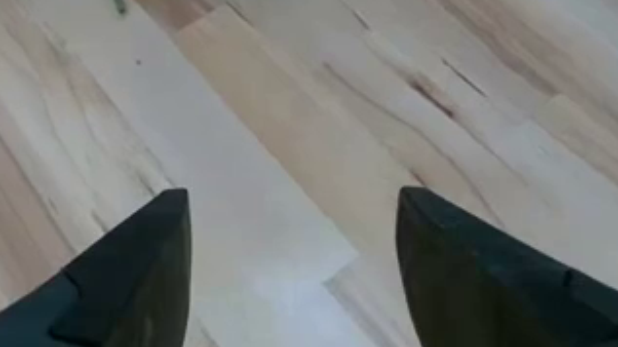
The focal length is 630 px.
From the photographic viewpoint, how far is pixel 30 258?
0.273m

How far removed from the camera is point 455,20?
0.340 metres

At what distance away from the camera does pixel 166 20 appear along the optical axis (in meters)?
0.333

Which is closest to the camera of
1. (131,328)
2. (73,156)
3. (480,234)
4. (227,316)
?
(131,328)

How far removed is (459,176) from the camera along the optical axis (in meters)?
0.301

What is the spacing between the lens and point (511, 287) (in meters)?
0.074

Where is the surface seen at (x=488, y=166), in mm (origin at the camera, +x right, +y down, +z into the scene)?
(81, -4, 303)

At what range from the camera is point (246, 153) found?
11.83 inches

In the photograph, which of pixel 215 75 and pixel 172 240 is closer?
pixel 172 240

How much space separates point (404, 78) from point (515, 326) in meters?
0.259

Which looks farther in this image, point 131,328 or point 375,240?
point 375,240

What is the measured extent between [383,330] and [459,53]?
0.482 feet

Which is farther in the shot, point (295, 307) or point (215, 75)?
point (215, 75)

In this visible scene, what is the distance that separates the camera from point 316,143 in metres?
0.304

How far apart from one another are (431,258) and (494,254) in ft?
0.040

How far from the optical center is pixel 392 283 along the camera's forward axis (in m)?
0.277

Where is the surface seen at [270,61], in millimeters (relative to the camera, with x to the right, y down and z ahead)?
(-21, -58, 324)

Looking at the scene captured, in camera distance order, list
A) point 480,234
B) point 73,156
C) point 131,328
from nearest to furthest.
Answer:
point 131,328 < point 480,234 < point 73,156

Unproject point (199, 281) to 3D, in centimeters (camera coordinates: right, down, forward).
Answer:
(-4.7, 4.6, 27.3)

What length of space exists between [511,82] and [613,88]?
0.049 meters

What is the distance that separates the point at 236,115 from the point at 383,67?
79 mm

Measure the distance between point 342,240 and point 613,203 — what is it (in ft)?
0.398

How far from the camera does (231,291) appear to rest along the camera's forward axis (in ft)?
0.892
